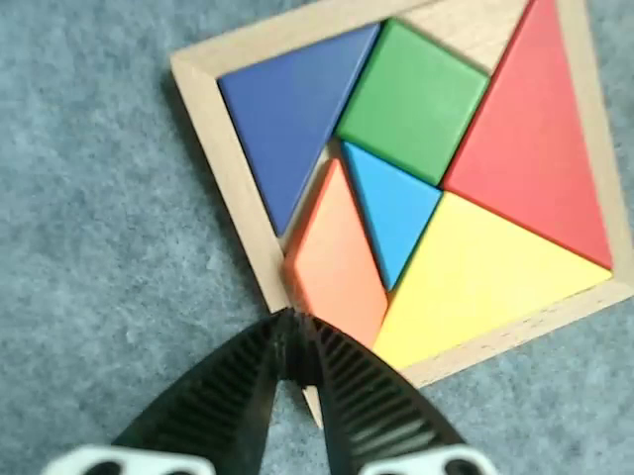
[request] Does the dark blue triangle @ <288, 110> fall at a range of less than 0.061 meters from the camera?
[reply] no
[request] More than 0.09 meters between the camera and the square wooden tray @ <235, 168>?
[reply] yes
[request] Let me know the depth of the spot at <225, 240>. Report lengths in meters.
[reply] 0.139
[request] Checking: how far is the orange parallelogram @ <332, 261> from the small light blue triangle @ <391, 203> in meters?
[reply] 0.025
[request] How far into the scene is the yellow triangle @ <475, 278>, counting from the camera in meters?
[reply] 0.144
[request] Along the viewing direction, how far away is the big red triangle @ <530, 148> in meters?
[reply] 0.140
